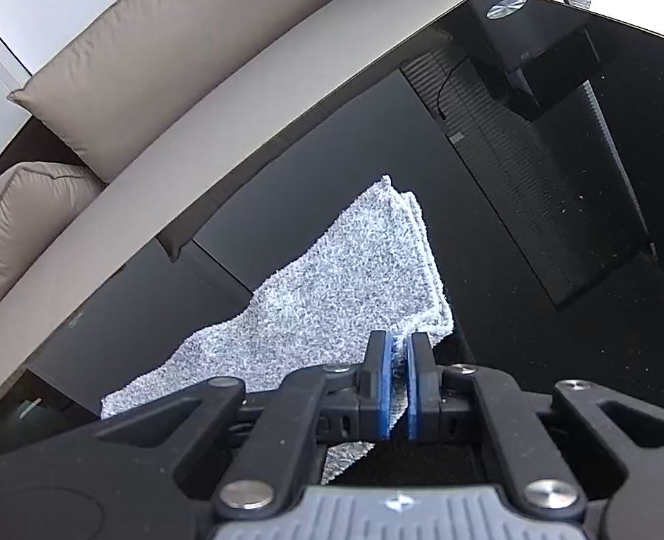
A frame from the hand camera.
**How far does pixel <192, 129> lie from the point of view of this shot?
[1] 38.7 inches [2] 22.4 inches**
1

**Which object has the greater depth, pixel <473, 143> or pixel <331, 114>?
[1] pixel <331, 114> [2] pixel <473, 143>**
1

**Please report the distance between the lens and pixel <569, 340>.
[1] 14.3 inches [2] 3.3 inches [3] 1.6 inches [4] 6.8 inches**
4

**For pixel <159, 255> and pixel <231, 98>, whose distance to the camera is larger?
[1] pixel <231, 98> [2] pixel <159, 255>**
1

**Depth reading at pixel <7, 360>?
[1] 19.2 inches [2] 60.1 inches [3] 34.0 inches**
3

